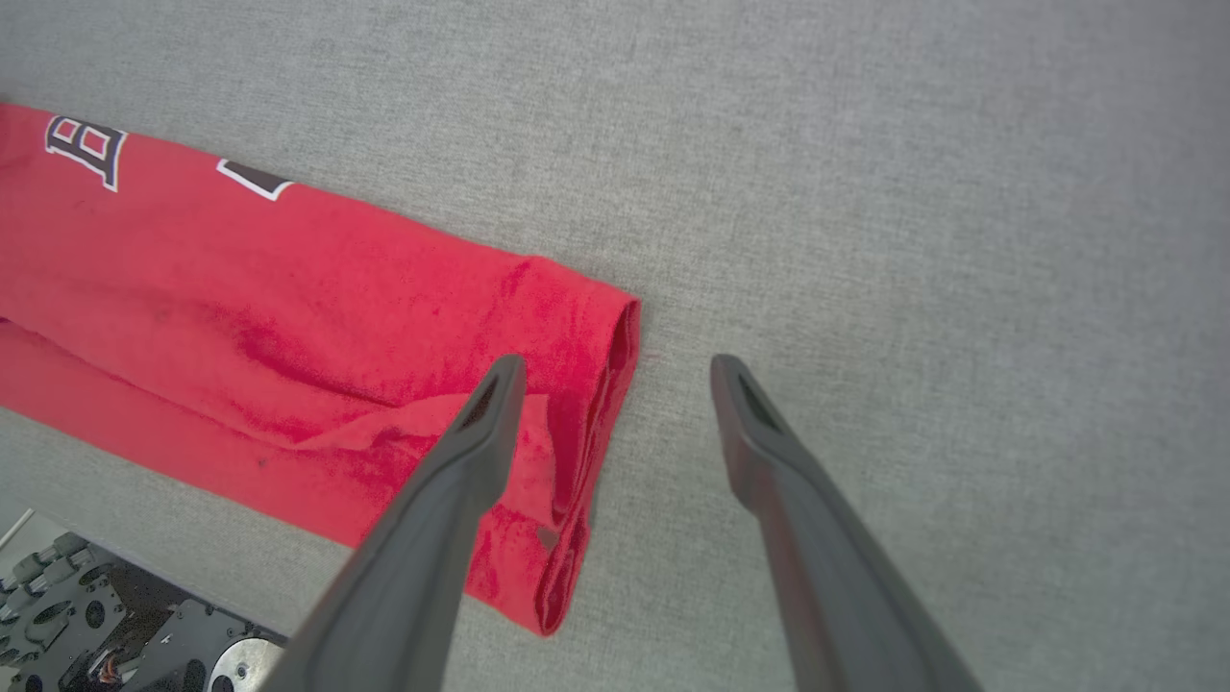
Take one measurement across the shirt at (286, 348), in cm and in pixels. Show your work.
Real span ~ 12.4 cm
Opposite edges: (239, 502), (334, 194)
Apparent span = sqrt((334 - 239)**2 + (502 - 194)**2) = 322 px
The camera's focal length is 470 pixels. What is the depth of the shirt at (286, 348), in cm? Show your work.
Depth = focal length * real span / apparent span = 470 * 12.4 / 322 = 18.1 cm
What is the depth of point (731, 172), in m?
0.166
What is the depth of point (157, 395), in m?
0.177
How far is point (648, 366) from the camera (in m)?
0.162
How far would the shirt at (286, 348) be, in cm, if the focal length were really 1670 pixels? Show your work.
Depth = focal length * real span / apparent span = 1670 * 12.4 / 322 = 64.3 cm
